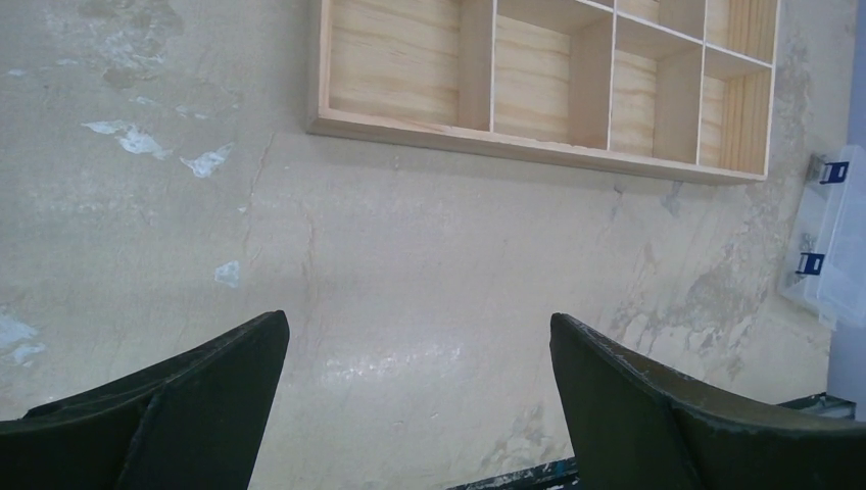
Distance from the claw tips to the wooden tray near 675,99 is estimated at 38 centimetres.
